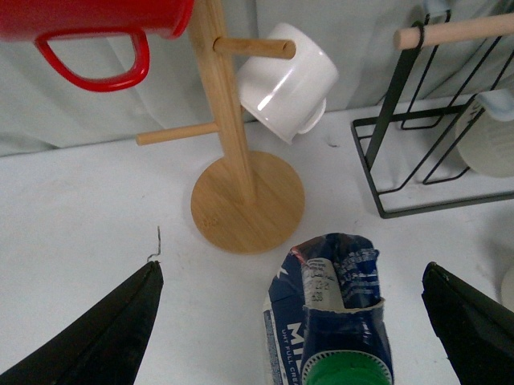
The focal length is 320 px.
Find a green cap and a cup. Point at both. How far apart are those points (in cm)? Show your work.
Green cap: at (341, 368), depth ≈ 10.1 cm
Cup: at (283, 91), depth ≈ 23.1 cm
Offset across the image ≈ 13.1 cm
Depth offset = 23.1 - 10.1 = 13.0 cm
Total distance = sqrt(offset across the image^2 + depth offset^2) = sqrt(13.1^2 + 13.0^2) = 18.5 cm
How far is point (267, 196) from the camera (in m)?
0.35
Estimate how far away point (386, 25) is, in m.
0.28
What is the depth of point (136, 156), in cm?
40.7
